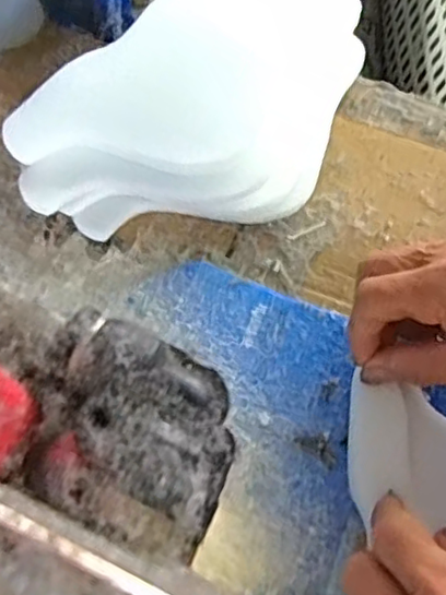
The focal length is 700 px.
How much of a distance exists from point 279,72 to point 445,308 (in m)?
0.221

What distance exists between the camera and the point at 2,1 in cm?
47.0

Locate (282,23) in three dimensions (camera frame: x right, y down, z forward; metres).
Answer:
(0.041, -0.188, 0.467)

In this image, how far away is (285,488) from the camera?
0.377 m

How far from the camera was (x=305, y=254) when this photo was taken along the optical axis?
0.426 metres

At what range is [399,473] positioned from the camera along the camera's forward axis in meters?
0.364

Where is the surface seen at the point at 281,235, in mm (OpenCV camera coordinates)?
(36, -39, 432)

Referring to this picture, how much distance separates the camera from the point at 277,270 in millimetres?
423

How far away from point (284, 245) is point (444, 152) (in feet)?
0.404

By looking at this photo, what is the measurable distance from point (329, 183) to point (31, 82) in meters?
0.221

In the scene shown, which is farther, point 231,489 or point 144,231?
point 144,231

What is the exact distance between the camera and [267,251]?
16.87 inches

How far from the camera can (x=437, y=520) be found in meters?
0.353

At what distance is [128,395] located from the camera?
9.9cm

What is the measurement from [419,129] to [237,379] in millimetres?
216

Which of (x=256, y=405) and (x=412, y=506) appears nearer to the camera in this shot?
(x=412, y=506)

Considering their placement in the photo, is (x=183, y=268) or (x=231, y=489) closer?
(x=231, y=489)

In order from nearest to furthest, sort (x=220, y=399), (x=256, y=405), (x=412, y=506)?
1. (x=220, y=399)
2. (x=412, y=506)
3. (x=256, y=405)

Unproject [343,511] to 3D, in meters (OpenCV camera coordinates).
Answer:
(0.063, 0.111, 0.373)

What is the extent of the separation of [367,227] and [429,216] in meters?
0.040

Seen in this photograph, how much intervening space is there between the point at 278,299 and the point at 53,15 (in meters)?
0.281

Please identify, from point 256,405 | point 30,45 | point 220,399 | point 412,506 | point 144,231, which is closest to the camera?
point 220,399

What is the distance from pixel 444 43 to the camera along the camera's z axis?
1.903 feet
